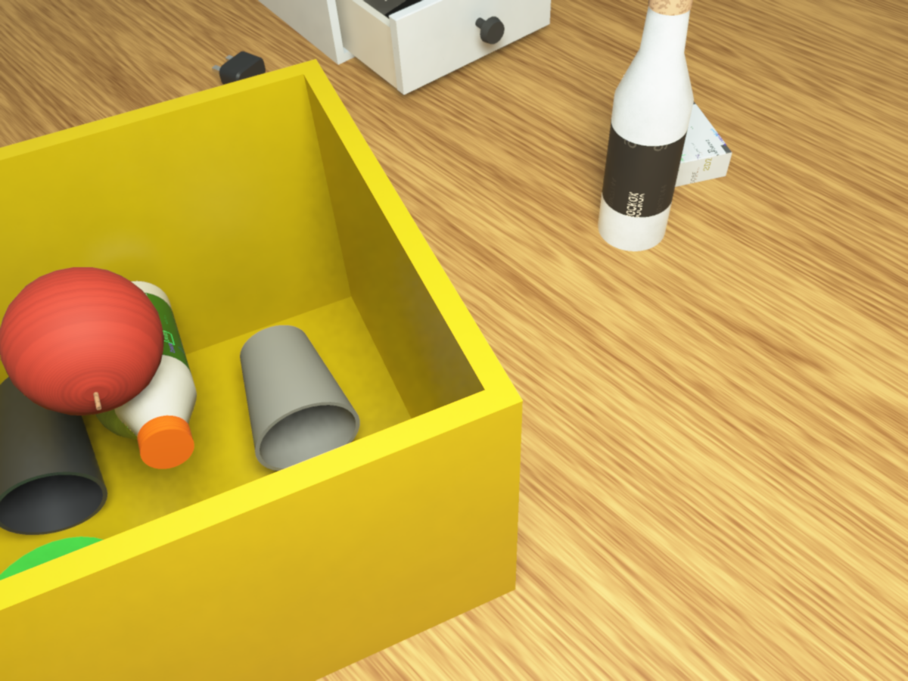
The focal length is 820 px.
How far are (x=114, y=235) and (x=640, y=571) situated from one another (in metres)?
0.419

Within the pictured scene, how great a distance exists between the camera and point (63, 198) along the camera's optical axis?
0.523 m

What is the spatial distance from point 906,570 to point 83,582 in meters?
0.491

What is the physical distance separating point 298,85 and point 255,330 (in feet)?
0.738

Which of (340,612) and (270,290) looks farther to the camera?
(270,290)

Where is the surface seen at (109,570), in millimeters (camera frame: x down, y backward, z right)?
(92, -328, -137)

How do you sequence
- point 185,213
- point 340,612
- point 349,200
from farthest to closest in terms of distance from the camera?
point 185,213 > point 349,200 > point 340,612

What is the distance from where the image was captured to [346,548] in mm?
398

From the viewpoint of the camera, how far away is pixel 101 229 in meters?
0.551

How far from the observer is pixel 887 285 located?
68.5cm

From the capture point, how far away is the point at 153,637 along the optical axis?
382 millimetres

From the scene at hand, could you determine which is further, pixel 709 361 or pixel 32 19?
pixel 32 19

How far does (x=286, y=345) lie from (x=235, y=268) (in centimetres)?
8.4

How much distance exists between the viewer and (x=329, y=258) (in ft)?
2.156

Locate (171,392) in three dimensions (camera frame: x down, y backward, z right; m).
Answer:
(0.031, -0.494, -0.170)

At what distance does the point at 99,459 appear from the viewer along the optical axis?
610mm

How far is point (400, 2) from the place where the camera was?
97.3 cm
